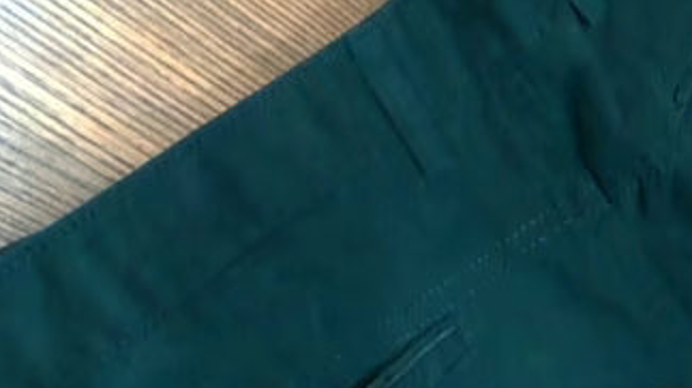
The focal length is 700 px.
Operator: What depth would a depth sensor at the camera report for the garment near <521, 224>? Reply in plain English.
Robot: The garment near <521, 224> appears at a camera distance of 24.4 cm.
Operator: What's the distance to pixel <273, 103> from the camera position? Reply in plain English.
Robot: The z-distance from the camera to pixel <273, 103> is 20.4 cm.
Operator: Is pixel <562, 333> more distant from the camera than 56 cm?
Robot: No
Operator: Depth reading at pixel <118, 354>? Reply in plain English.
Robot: Measured from the camera, pixel <118, 354> is 19.2 cm away.
